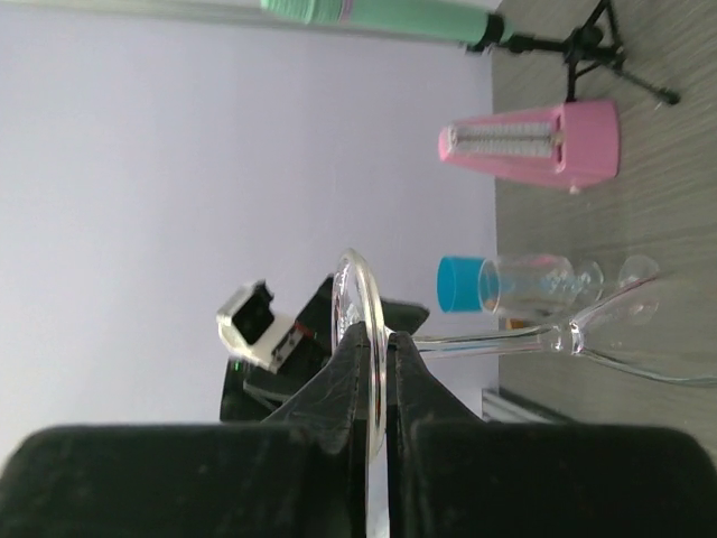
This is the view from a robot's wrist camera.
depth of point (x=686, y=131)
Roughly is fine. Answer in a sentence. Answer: The z-distance from the camera to point (x=686, y=131) is 45 cm.
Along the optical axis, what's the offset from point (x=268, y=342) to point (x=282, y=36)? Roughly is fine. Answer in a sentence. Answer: The offset in depth of point (x=282, y=36) relative to point (x=268, y=342) is 48 cm.
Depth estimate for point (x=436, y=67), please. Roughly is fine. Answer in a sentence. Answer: Point (x=436, y=67) appears at a camera distance of 99 cm.
